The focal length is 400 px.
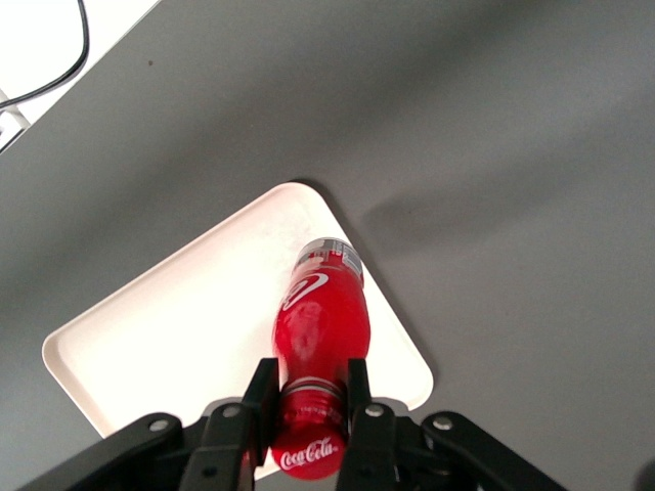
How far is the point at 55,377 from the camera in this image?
44.7cm

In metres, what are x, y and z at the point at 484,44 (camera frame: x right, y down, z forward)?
(0.128, -0.169, 0.329)

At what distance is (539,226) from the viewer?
0.36 m

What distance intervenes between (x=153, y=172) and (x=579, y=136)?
39.3 centimetres

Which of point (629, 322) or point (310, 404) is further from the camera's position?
point (629, 322)

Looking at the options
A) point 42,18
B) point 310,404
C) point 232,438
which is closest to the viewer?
point 232,438

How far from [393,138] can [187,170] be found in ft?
0.65

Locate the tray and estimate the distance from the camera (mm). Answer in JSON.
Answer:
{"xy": [174, 327], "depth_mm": 421}

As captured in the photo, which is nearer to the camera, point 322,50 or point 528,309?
point 322,50

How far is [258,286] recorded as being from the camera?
400 mm

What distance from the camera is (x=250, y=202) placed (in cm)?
38.1

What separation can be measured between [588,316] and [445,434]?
0.35 metres

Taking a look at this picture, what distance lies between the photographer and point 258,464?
11.9cm

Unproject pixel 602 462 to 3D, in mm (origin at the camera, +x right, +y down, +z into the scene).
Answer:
(284, 229, 411)

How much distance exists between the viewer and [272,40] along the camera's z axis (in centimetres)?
34.4

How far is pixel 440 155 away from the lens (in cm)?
35.3

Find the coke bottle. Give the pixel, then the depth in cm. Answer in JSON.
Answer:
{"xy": [320, 320], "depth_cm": 17.6}

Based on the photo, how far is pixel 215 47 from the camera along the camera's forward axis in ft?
1.15

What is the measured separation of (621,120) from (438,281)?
8.18 inches
